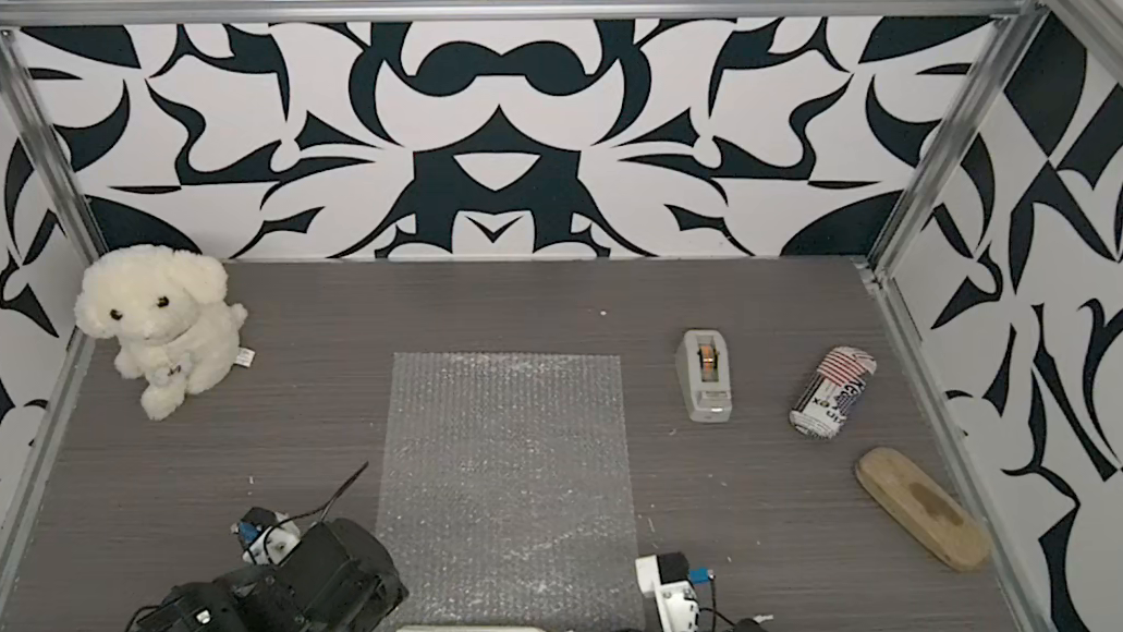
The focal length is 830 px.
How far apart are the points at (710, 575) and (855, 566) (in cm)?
28.0
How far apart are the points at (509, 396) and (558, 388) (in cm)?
6.7
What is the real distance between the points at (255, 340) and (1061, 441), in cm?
98.1
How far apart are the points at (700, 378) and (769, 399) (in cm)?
9.1
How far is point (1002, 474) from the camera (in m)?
1.02
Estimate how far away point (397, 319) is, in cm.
126.8
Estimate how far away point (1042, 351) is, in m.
0.95
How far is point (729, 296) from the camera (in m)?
1.24
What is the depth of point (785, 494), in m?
0.99
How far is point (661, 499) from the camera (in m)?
0.98
